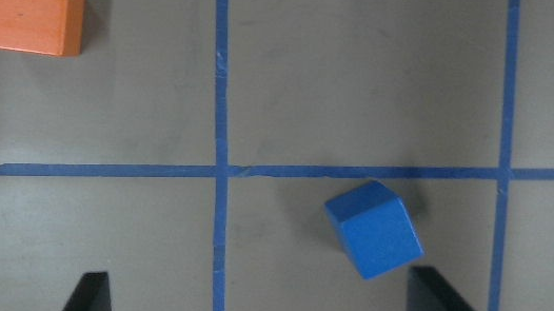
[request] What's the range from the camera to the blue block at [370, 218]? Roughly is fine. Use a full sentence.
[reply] The blue block at [370, 218] appears at a camera distance of 358 millimeters.
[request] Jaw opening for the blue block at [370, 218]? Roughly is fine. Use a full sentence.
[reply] For the blue block at [370, 218], the width is 53 millimeters.
